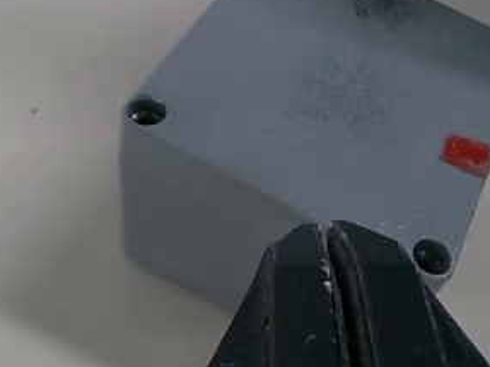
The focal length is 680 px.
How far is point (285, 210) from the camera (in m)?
0.13
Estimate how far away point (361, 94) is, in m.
0.15
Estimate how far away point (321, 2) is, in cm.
16.2
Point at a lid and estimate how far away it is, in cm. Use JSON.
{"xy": [347, 75], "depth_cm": 15.1}
